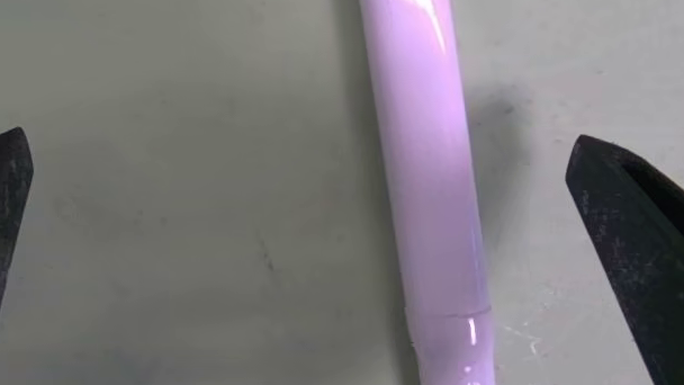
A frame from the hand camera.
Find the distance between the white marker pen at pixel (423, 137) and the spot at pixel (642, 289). 0.047 metres
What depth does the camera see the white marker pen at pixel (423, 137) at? 0.138 metres
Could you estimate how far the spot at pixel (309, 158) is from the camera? 0.148 metres
